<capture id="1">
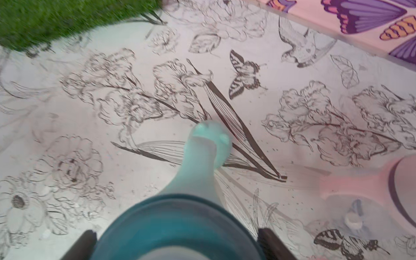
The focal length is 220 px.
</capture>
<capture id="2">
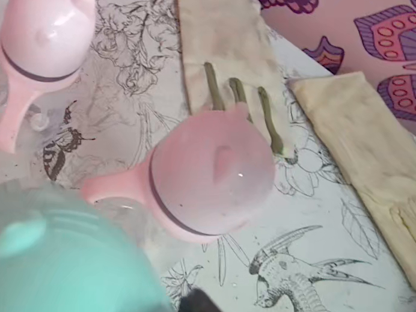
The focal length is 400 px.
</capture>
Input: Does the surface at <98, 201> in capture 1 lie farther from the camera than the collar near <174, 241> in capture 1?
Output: yes
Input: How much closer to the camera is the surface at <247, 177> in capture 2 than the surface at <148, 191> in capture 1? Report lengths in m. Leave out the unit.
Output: 0.072
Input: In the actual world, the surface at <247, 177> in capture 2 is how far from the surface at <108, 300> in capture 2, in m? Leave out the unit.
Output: 0.184
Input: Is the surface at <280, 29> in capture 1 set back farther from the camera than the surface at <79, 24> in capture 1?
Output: yes
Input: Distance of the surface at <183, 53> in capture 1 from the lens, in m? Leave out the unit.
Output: 0.415
